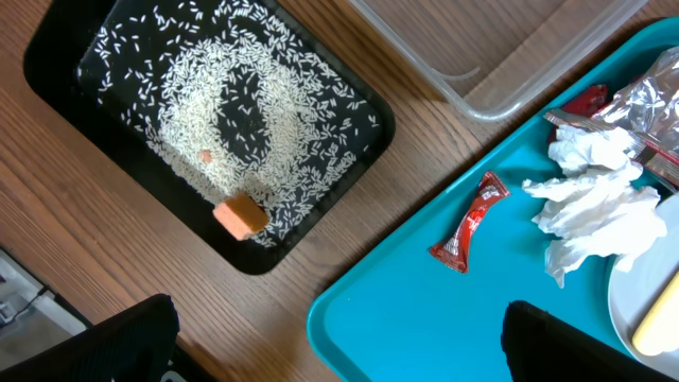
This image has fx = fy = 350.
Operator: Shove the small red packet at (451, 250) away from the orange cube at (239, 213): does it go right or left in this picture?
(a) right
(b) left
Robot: (a)
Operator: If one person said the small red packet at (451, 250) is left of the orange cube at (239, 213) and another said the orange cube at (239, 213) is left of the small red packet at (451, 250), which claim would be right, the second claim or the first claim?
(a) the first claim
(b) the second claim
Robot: (b)
